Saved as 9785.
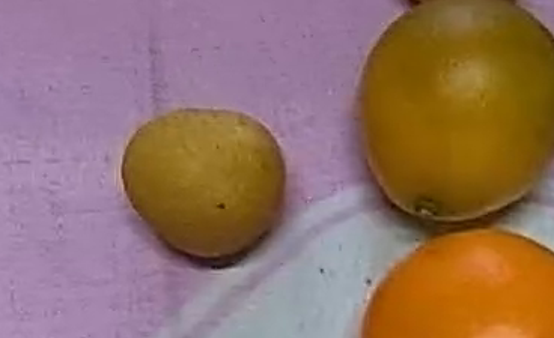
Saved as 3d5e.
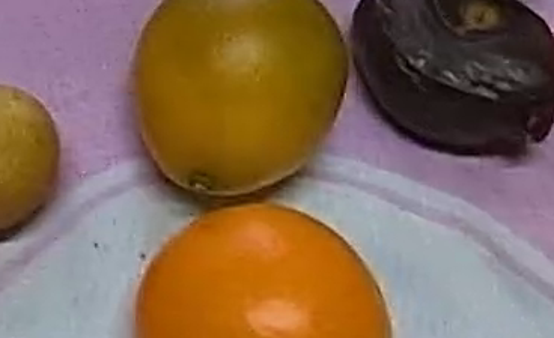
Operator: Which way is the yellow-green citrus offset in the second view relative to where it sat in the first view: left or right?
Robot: left
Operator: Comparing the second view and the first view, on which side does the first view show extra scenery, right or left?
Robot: left
